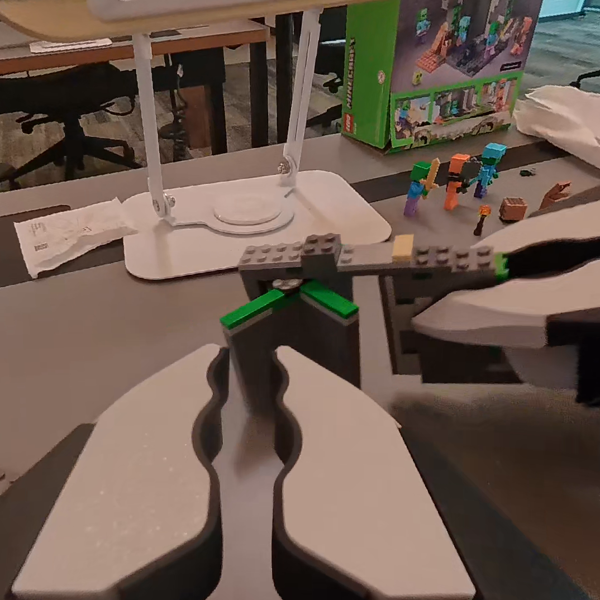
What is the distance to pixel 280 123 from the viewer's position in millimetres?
1628

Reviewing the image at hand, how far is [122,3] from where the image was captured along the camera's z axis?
0.893 ft

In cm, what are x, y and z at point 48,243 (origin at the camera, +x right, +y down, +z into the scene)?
(-22.1, -4.4, 38.4)

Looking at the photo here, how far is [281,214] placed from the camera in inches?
16.74

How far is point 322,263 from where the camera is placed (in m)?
0.21

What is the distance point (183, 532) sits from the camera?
0.209 ft

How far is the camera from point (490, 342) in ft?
0.64

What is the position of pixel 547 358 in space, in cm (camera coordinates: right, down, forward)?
(10.3, 2.8, 20.1)

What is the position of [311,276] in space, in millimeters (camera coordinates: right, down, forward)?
(3, -7, 215)

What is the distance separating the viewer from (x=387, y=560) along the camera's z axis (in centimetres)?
6.3

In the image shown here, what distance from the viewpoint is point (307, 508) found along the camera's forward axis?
0.233ft

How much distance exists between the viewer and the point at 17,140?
2886 millimetres
